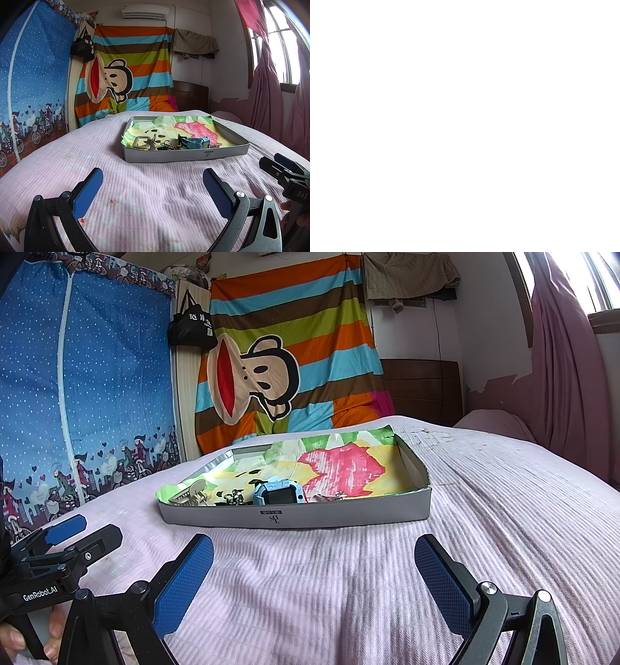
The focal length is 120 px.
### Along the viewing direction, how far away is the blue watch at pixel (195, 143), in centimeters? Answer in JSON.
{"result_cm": 25.3}

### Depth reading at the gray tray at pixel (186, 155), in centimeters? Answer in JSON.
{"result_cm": 23.8}

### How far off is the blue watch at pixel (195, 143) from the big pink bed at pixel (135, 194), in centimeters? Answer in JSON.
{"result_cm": 16.7}

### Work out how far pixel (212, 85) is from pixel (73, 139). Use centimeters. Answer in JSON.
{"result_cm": 200.8}

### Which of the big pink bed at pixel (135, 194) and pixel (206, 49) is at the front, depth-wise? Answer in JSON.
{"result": "big pink bed at pixel (135, 194)"}

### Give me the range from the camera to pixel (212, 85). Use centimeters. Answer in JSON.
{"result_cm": 165.6}

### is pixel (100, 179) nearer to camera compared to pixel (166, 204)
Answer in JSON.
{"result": true}

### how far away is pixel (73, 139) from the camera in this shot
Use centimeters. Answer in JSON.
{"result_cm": 23.7}

